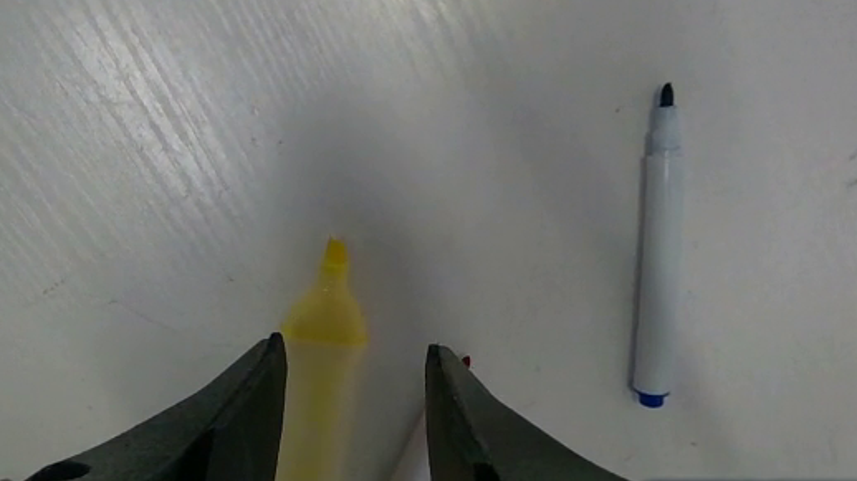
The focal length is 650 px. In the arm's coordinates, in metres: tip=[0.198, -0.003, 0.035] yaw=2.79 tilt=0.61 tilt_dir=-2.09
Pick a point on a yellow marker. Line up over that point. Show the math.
Yellow marker: at (326, 334)
Going straight down, the gripper lands at: (348, 316)
Offset right in the image ≈ -0.006 m
Offset up in the image ≈ -0.006 m
Image right, in the arm's axes = (cos(yaw), sin(yaw)) = (cos(2.79), sin(2.79)) = (-0.939, 0.344)
Image up, in the arm's axes = (-sin(yaw), cos(yaw)) = (-0.344, -0.939)
Move = offset right × image right + offset up × image up = -0.006 × (-0.939, 0.344) + (-0.006) × (-0.344, -0.939) = (0.008, 0.004) m
Target = tip + move = (0.198, -0.003) + (0.008, 0.004) = (0.206, 0.001) m
Distance to move = √(0.008² + 0.004²) = 0.009 m
Lined up before moving (within 0.02 m)? 0.009 < 0.02, so yes
